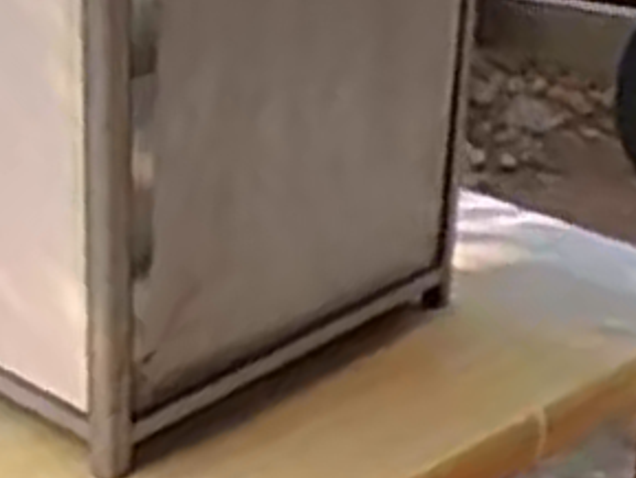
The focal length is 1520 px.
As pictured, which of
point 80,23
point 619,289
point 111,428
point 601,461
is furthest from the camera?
point 601,461

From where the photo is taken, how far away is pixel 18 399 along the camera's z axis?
4.457 ft

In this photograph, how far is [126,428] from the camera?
1293 millimetres

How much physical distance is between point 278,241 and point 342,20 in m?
0.206

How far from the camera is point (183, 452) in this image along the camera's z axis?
4.388ft

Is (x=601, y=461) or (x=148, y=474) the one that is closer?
(x=148, y=474)

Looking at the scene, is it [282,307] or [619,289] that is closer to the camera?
[282,307]

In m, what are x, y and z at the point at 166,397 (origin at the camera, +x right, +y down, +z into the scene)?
(-0.132, 0.139, 1.325)

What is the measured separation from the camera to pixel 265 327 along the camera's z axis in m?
1.397

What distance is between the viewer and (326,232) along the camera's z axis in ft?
4.647

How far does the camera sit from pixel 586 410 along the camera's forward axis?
4.901ft

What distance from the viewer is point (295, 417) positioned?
4.560 ft

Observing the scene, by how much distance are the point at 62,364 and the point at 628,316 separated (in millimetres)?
618

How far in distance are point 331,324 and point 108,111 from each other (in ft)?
1.252

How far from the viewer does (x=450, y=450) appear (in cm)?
136.1

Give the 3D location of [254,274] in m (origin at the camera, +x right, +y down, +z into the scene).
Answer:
(-0.057, 0.031, 1.357)

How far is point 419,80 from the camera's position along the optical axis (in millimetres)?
1418

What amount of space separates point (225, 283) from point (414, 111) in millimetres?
249

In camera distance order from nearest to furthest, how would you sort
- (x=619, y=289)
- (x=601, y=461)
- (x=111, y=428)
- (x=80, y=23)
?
(x=80, y=23)
(x=111, y=428)
(x=619, y=289)
(x=601, y=461)

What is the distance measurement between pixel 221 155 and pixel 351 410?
273 mm

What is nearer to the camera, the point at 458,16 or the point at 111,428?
the point at 111,428

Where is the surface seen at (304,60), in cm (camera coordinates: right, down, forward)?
(-1.2, -15.2, 131.2)

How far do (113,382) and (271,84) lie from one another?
0.285 metres
